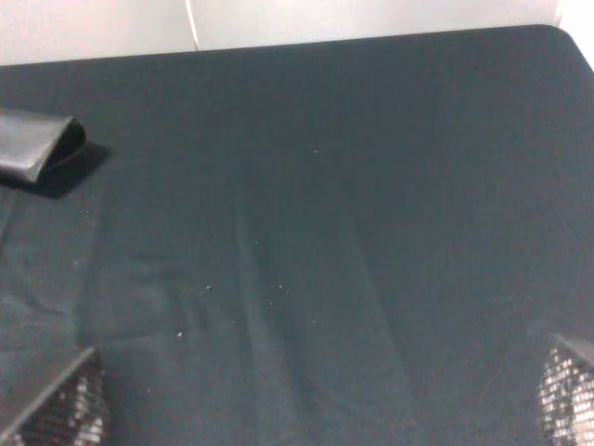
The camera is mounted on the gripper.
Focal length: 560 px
The point at (x=442, y=99) sits 23.4 in from the camera.
The depth at the black leather case @ (x=37, y=146) is 20.2 in.
In this image, the point at (x=186, y=105) is behind the point at (x=233, y=200) by roughly 4.2 in.
The distance from the point at (x=442, y=99) to the black leather case @ (x=37, y=146) is 15.9 in.
The depth of the point at (x=385, y=410) is 14.5 in.
The depth at the point at (x=559, y=212) is 18.8 in.
The camera is separated from the point at (x=295, y=68) by 25.6 in.
